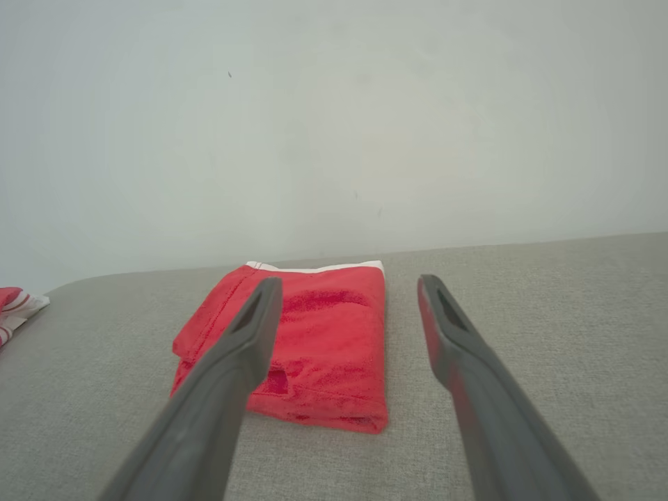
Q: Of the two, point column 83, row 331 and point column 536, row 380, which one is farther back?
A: point column 83, row 331
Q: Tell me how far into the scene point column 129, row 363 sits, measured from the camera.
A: 0.326 m
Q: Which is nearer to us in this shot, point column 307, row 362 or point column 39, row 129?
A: point column 307, row 362
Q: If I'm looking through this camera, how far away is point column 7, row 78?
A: 0.646 m
